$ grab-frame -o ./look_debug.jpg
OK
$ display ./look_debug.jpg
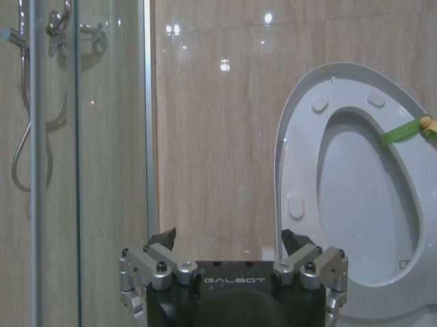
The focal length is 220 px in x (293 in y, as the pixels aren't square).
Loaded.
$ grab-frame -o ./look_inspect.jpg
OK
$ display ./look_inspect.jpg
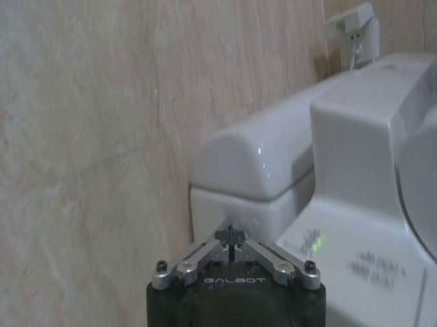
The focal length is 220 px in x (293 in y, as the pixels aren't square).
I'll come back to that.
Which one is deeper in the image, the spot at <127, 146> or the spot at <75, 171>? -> It would be the spot at <127, 146>.
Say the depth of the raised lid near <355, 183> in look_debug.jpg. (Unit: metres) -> The raised lid near <355, 183> in look_debug.jpg sits about 0.529m away.
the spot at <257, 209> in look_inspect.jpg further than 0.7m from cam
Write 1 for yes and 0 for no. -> 0
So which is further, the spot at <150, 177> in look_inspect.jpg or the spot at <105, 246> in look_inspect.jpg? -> My answer is the spot at <150, 177> in look_inspect.jpg.
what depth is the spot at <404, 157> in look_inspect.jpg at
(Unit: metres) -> I'd estimate 0.180m.
